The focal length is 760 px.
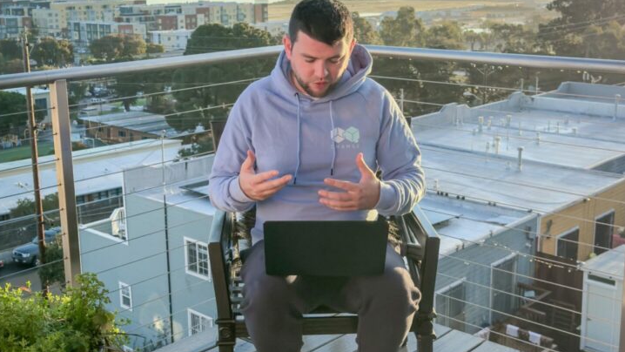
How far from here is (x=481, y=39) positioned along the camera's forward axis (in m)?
12.4

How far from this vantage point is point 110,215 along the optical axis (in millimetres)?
11158

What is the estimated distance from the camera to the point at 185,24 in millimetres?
10553

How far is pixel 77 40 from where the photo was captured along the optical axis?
29.1 ft

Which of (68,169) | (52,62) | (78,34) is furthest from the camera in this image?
(78,34)

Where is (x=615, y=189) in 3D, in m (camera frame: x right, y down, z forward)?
(4.92, 0.22, 12.39)

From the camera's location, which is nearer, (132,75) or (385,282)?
(385,282)

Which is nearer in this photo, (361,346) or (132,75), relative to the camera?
(361,346)

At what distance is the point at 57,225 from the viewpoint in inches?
107

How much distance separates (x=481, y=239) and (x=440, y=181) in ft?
7.91

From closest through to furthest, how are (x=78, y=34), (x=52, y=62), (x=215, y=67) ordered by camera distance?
1. (x=215, y=67)
2. (x=52, y=62)
3. (x=78, y=34)

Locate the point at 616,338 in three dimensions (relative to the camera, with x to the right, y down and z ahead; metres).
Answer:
(3.66, 1.95, 9.20)

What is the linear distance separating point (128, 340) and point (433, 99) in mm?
8434

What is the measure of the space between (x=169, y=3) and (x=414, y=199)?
11.2m

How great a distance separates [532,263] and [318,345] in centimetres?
930

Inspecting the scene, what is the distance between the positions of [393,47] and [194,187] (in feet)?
30.0

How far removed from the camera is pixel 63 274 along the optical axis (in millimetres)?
2489

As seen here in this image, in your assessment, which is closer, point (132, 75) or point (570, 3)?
point (132, 75)

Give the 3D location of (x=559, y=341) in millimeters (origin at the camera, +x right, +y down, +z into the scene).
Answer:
(3383, 2261, 10470)

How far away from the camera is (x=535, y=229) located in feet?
39.3

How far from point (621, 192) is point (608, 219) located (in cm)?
113

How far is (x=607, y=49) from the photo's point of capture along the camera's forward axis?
37.9ft

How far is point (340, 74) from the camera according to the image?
1.85 m
